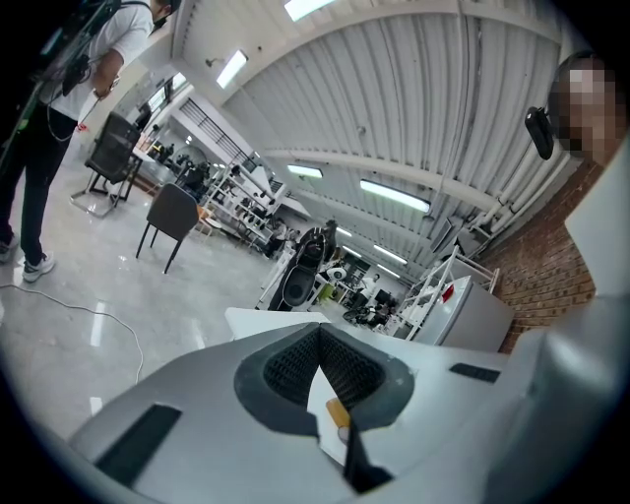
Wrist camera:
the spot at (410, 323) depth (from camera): 1.67 m
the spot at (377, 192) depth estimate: 2.43 m
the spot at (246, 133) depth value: 3.68 m
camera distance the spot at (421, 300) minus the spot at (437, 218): -0.37 m
